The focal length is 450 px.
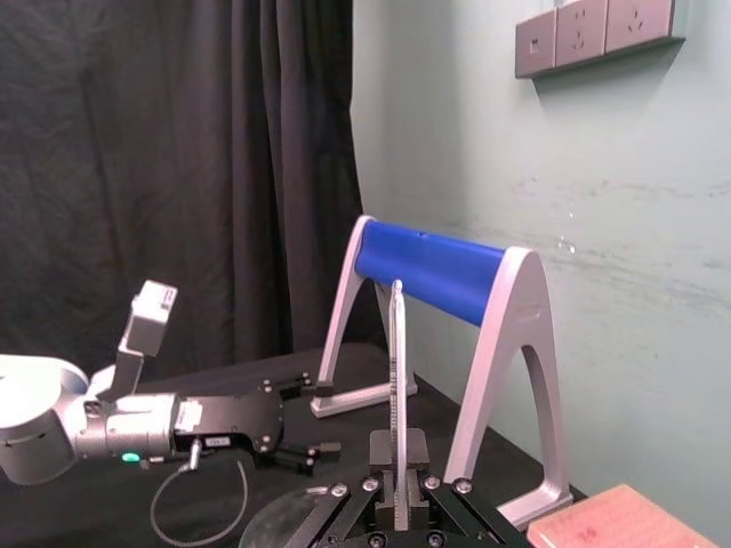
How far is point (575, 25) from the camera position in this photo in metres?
0.660

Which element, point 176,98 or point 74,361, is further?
point 74,361

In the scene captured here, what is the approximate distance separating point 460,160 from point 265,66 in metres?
0.478

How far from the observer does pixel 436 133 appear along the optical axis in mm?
1067

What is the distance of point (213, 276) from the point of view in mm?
1180

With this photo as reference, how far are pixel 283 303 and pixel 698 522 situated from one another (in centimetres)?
92.6

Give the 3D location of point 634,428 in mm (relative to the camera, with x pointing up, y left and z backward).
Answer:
(-233, -416, -702)

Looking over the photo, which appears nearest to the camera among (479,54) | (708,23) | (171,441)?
(171,441)

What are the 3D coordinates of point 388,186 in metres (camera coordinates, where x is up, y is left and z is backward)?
(0.276, -0.055, -1.312)

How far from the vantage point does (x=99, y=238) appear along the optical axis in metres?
1.187

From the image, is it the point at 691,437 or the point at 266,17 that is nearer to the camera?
the point at 691,437

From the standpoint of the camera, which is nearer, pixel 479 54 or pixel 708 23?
pixel 708 23

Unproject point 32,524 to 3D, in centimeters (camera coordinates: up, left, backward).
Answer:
(-24.6, 34.0, -45.0)

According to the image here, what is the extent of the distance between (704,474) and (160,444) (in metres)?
0.692

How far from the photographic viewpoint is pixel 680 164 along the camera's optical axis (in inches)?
23.23

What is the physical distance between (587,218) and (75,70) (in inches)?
47.73

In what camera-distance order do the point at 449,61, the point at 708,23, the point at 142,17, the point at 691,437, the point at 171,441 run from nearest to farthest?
the point at 171,441
the point at 708,23
the point at 691,437
the point at 449,61
the point at 142,17

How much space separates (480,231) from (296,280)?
1.386 feet

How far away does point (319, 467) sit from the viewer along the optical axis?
0.527 m

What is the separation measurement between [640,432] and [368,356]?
0.456 metres

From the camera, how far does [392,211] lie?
1.319 meters

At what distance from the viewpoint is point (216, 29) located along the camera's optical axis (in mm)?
1082

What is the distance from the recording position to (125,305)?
122.8cm
